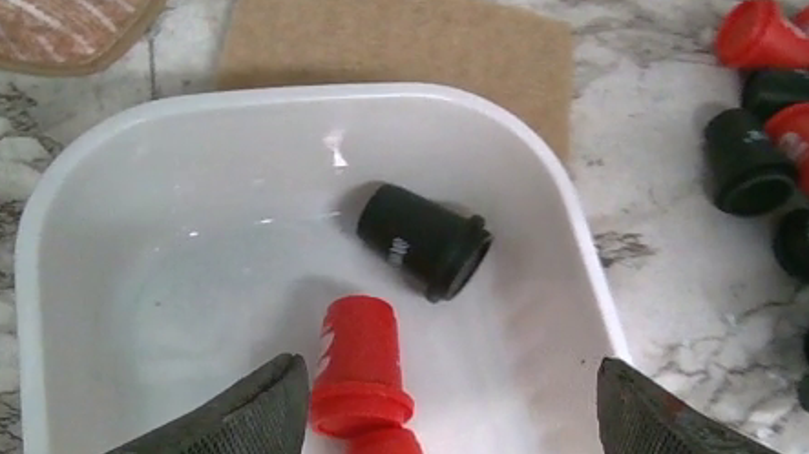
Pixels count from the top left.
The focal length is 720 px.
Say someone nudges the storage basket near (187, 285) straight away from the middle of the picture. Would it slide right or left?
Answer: left
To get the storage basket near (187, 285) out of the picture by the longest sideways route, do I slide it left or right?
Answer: right
